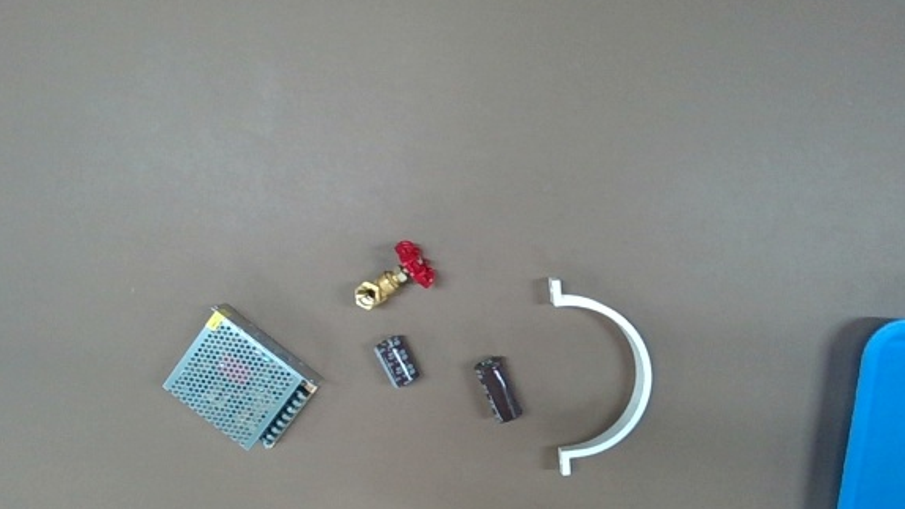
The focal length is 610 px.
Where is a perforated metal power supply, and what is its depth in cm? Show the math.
Location: (237, 378)
Endpoints: (193, 344), (292, 420)
Size in the image = sqrt((292 - 193)^2 + (420 - 344)^2) = 125 px
True size: about 12.5 cm
Distance from the camera = focal length * true size / size in the image = 610 * 12.5 / 125 = 61.0 cm
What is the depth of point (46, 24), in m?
0.605
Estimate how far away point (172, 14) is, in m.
0.596
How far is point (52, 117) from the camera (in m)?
0.619
